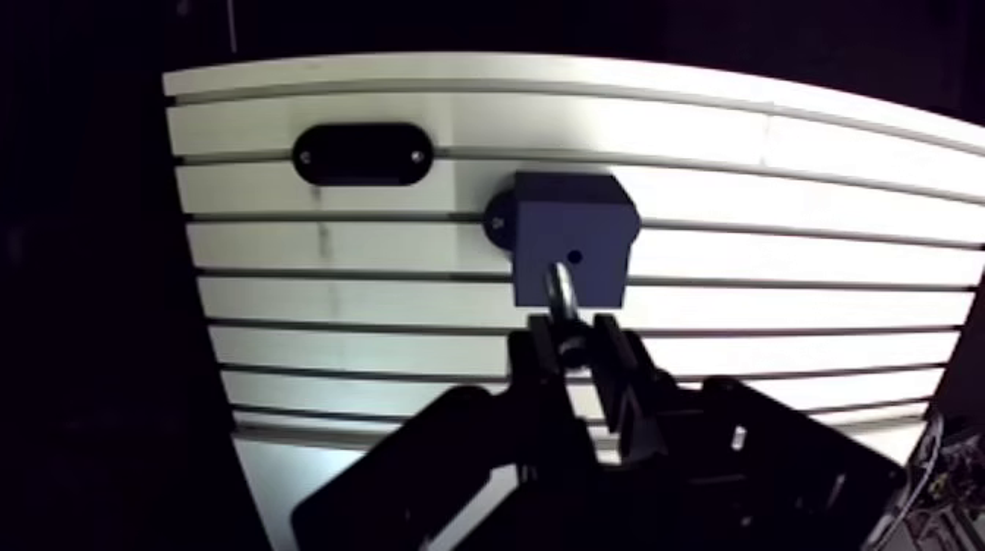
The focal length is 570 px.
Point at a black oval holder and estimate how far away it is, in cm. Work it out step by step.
Pixel: (362, 153)
Edge pixels: (362, 123), (362, 185)
Size in the image = 185 − 123 = 62 px
Actual size ≈ 4.5 cm
Distance from the camera = focal length × actual size / size in the image = 570 × 4.5 / 62 = 41.4 cm
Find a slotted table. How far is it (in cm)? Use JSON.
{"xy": [337, 301], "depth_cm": 45.8}
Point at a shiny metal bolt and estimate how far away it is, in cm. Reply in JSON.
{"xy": [563, 289], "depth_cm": 19.4}
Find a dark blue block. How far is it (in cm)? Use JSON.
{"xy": [576, 235], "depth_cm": 35.0}
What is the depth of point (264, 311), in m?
0.465
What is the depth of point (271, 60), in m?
0.371
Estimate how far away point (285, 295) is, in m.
0.458
